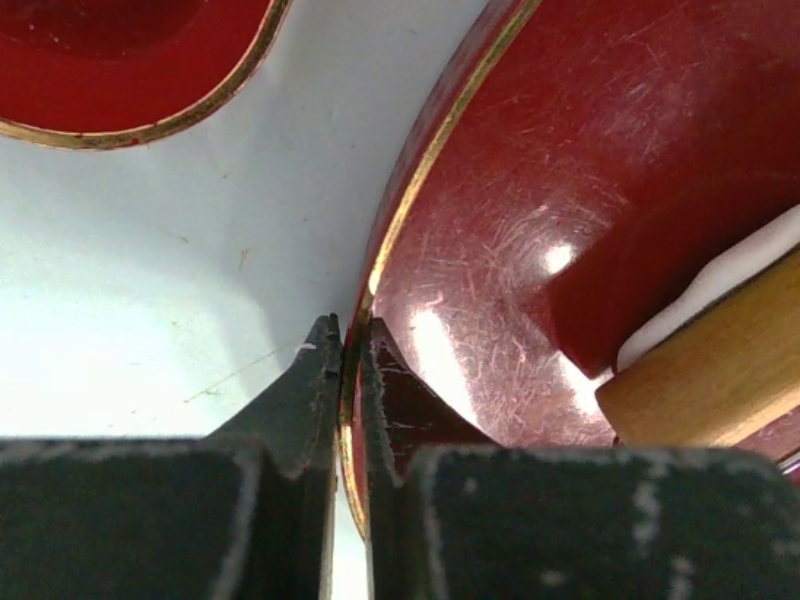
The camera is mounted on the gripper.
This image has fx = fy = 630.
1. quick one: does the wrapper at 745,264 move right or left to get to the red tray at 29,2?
Left
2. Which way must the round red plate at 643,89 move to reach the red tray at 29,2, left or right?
Left
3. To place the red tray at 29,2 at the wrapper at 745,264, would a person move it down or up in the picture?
Down
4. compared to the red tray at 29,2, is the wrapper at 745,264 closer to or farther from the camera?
Farther
